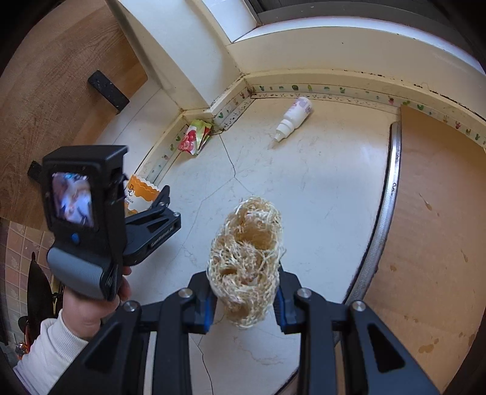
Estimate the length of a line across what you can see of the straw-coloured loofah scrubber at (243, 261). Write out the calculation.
True span ≈ 3.6 cm
Edge pixels: (209, 257), (279, 266)
Span in the image = √((279 - 209)² + (266 - 257)²) = 71 px
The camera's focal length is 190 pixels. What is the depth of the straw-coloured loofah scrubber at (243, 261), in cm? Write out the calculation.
Depth = focal length · true span / span in the image = 190 · 3.6 / 71 = 9.6 cm
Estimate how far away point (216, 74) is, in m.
0.25
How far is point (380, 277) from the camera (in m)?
0.11
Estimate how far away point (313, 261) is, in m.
0.15
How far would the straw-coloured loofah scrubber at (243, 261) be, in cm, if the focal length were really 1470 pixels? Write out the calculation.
Depth = focal length · true span / span in the image = 1470 · 3.6 / 71 = 74.5 cm
